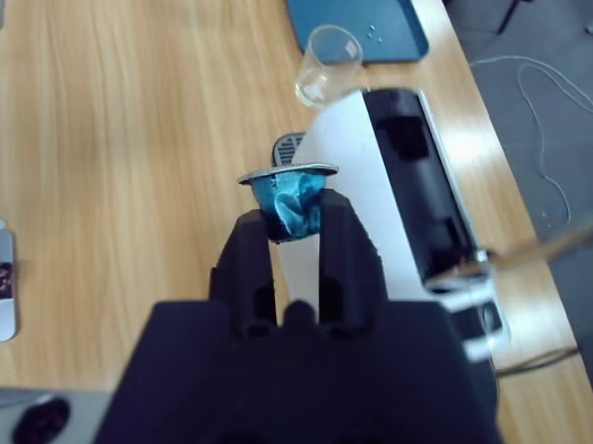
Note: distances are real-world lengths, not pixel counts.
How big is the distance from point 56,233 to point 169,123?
17.9cm

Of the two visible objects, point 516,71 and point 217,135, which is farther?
point 516,71

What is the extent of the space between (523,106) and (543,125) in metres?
0.15

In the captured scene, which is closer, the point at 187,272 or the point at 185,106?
the point at 187,272

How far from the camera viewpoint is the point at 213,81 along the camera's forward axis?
1.500 ft

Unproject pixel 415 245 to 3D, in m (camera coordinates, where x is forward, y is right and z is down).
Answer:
(0.215, 0.077, 0.015)

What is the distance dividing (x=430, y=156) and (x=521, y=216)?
40.0 cm

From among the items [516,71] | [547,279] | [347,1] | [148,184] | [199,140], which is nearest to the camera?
[148,184]

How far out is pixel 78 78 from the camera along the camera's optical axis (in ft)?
1.34

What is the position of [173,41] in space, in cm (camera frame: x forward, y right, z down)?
(45.9, -16.8, -24.8)

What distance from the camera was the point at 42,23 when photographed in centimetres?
41.6

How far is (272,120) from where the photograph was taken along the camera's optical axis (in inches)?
18.33

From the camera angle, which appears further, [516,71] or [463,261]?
[516,71]

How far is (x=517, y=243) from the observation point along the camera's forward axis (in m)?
0.52

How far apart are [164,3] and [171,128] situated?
199 millimetres

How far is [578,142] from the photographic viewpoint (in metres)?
1.81

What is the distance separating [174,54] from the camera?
0.45 m

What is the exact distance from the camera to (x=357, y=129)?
237 millimetres

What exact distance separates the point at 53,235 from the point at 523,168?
1894 mm

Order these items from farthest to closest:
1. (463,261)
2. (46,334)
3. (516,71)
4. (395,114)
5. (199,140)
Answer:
(516,71)
(199,140)
(46,334)
(395,114)
(463,261)

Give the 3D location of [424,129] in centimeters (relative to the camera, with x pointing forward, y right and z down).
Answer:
(24.8, 9.5, -6.8)

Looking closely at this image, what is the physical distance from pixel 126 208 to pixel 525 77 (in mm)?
2215

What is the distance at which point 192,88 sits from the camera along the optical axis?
17.55 inches
